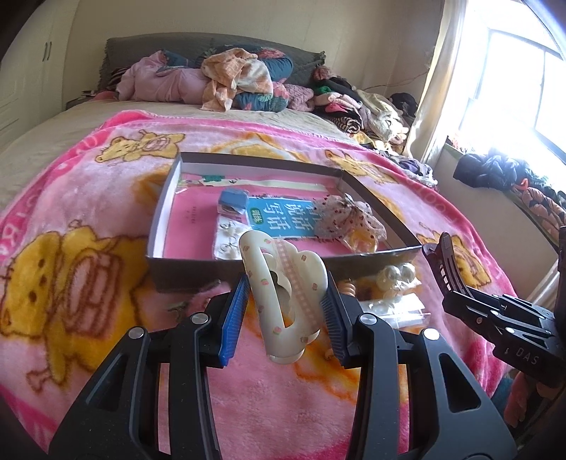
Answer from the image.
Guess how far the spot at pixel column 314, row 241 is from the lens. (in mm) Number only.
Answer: 253
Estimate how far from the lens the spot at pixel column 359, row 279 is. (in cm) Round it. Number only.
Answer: 22
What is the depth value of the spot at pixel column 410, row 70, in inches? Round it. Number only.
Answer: 62
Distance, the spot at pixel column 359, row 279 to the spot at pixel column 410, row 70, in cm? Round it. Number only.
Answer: 252
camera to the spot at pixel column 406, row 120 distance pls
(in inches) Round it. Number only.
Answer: 64
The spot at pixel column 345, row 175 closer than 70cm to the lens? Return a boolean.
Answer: true
